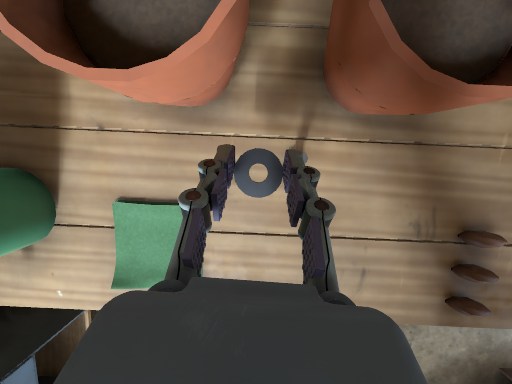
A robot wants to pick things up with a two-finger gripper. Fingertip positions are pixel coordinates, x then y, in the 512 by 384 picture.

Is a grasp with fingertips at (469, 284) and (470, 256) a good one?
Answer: Yes

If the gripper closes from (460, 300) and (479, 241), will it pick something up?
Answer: No

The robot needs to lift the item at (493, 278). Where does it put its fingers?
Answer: [[468, 285], [469, 255]]

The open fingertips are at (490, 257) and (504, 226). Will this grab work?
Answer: No

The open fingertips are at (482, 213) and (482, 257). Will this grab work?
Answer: Yes

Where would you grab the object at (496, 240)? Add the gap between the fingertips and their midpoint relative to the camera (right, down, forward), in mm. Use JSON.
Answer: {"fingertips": [[476, 252], [477, 220]], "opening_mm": 41, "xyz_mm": [272, 55, 233]}

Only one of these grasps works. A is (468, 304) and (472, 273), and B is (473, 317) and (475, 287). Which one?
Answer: B

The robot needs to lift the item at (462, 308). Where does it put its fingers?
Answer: [[461, 317], [463, 288]]

